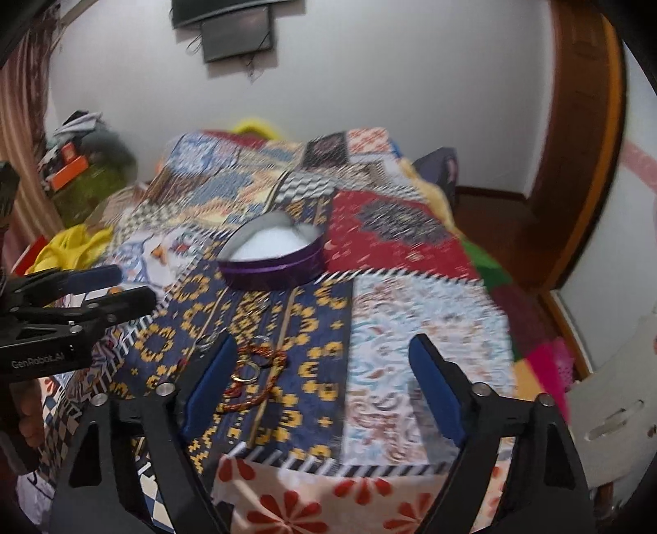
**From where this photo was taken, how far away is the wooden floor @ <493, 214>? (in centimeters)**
That's 145.0 centimeters.

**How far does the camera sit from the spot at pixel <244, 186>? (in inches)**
Somewhere near 15.7 inches.

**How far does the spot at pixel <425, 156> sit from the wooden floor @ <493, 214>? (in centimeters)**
It's about 66.3 centimeters.

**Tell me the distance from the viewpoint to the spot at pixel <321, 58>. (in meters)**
About 1.014 meters from the camera.

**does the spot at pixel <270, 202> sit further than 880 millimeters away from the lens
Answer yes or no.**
no

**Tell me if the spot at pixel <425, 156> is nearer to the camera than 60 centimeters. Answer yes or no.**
no

